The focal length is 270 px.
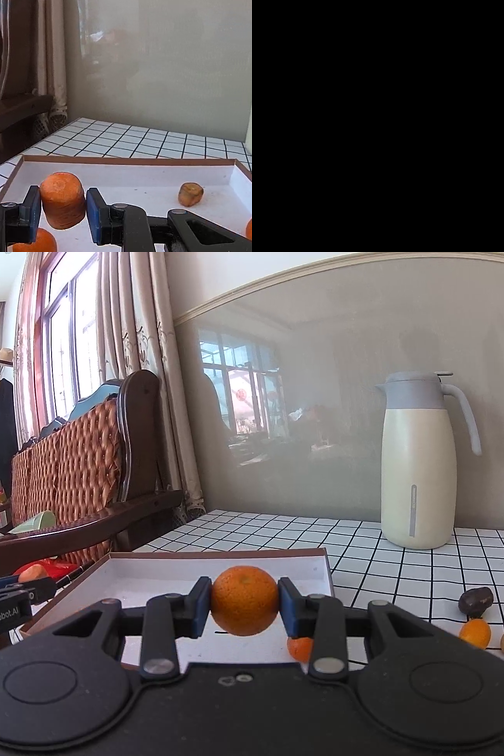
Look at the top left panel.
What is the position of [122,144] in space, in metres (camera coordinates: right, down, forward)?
(-0.008, 0.038, 0.546)

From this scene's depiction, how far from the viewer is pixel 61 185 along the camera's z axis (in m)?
0.137

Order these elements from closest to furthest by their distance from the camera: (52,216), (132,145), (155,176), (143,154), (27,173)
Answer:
(52,216), (27,173), (155,176), (143,154), (132,145)

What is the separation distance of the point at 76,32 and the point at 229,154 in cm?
48.6

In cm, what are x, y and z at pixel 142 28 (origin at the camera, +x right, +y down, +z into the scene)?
(4.8, -23.8, 63.0)

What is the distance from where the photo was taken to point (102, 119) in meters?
0.722

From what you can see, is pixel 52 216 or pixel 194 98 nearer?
pixel 52 216

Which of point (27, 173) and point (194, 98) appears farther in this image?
point (194, 98)

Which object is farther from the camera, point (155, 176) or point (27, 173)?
point (155, 176)

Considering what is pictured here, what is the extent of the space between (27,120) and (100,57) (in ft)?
0.812

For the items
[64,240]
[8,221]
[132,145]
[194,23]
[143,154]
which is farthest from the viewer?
[194,23]

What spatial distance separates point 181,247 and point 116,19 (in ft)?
2.103

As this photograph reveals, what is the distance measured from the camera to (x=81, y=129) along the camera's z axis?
2.011 feet

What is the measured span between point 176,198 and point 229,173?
10.3cm

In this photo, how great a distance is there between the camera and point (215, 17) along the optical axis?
573mm

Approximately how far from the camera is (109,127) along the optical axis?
641 mm

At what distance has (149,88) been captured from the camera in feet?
2.183

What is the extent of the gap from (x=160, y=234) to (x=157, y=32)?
59.6cm

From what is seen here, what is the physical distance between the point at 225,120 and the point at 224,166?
0.265 metres

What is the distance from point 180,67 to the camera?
63.0cm

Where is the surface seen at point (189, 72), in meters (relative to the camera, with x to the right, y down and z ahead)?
(0.157, -0.127, 0.626)

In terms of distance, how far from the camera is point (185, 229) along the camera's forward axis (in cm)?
8.6

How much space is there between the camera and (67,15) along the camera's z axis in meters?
0.671
